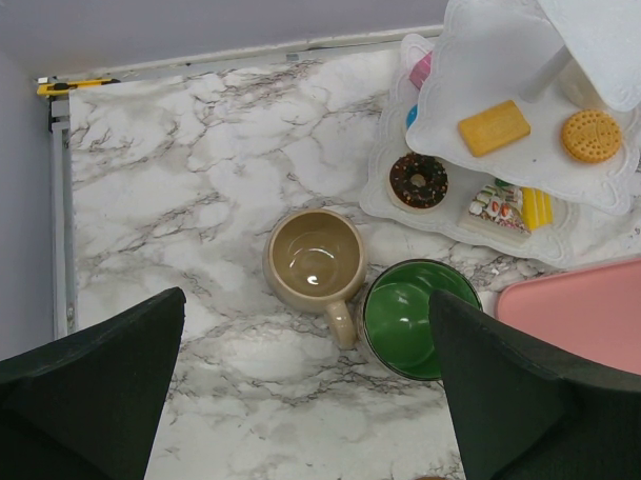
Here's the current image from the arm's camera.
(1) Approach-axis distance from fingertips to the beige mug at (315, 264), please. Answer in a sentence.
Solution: The beige mug at (315, 264) is 0.188 m ahead.
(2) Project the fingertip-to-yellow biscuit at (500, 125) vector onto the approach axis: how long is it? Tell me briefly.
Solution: 0.227 m forward.
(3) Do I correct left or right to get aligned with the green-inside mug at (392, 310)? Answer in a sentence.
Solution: The answer is right.
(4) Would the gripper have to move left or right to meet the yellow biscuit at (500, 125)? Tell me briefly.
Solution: The yellow biscuit at (500, 125)? right.
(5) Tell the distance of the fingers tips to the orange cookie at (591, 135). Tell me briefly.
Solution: 0.336 m away.
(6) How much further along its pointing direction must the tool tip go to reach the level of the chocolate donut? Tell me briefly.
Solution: 0.275 m along the approach axis.
